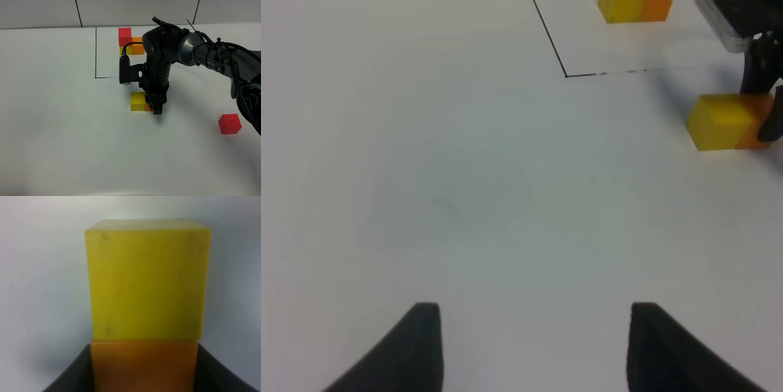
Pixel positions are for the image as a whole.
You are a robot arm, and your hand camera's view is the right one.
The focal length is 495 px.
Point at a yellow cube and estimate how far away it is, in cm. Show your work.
Location: (722, 123)
Edge pixels: (730, 93), (730, 148)
Size in pixels = 148 - 93 = 55 px
Real size ~ 5.2 cm
Distance = focal length * real size / size in pixels = 495 * 5.2 / 55 = 46.8 cm
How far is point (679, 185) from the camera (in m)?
0.46
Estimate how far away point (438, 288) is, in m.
0.38
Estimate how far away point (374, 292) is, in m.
0.38
